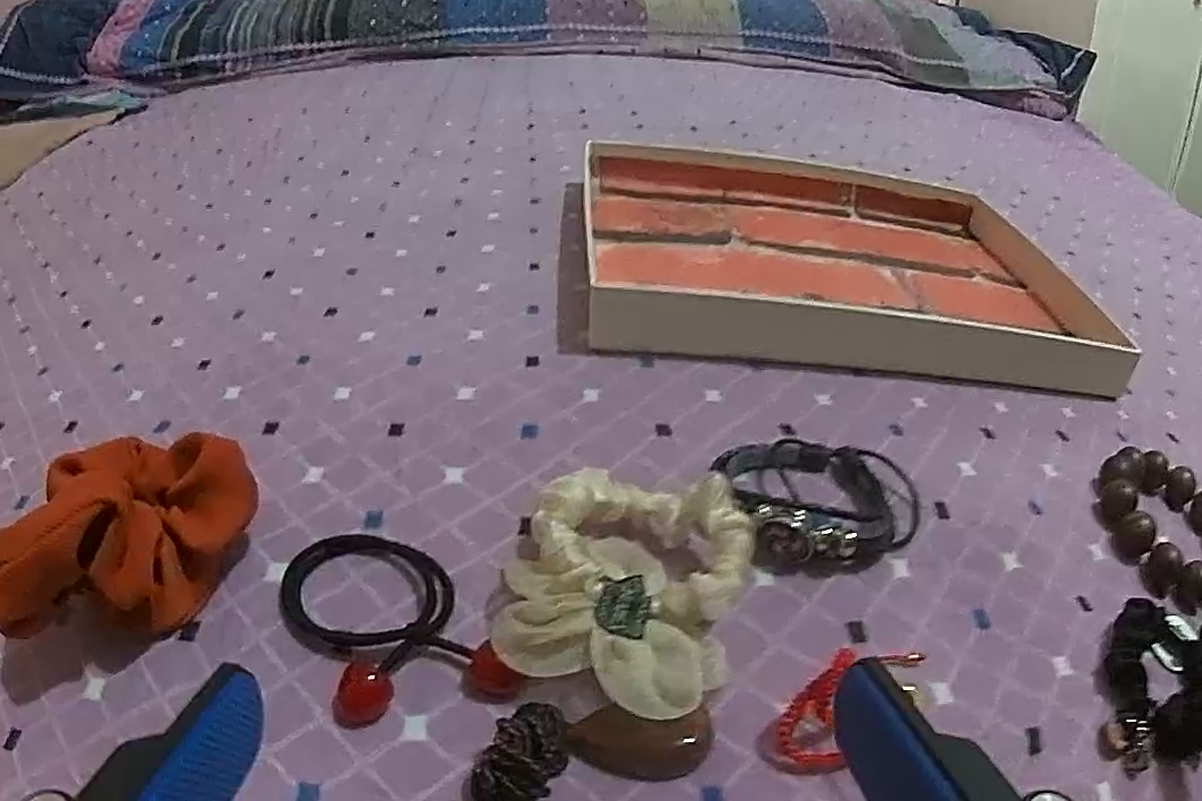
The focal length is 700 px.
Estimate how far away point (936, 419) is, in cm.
28.8
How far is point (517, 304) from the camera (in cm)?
35.8
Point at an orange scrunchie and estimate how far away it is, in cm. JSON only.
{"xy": [136, 520], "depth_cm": 17.7}
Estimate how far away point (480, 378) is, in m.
0.31
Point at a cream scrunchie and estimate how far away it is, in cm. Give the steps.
Location: (576, 613)
Edges: (515, 561), (731, 607)
Apparent span = √((731 − 515)² + (607 − 561)²) = 221 px
Real span ≈ 6.4 cm
Distance from the camera = focal length × real span ÷ apparent span = 700 × 6.4 ÷ 221 = 20.3 cm
